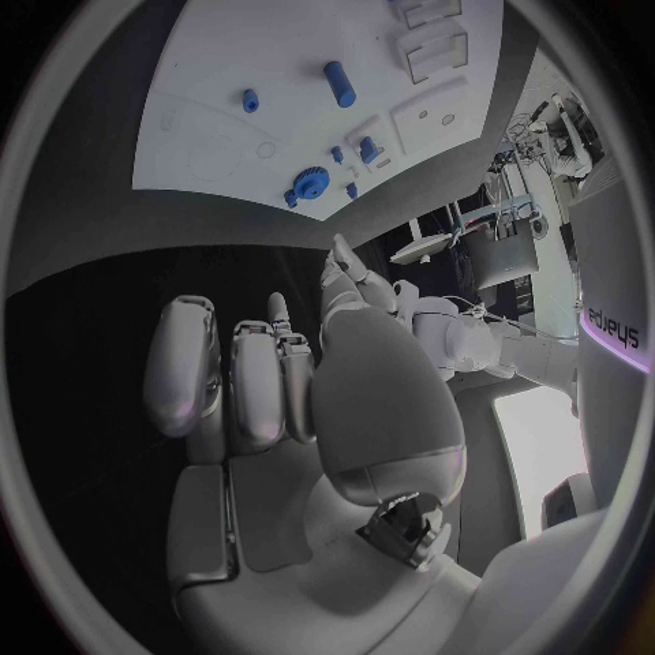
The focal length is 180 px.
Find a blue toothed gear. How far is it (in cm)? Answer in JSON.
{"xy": [314, 180], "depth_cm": 25.0}
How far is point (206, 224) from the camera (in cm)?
25.9
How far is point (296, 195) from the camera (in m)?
0.274
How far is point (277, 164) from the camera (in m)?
0.206
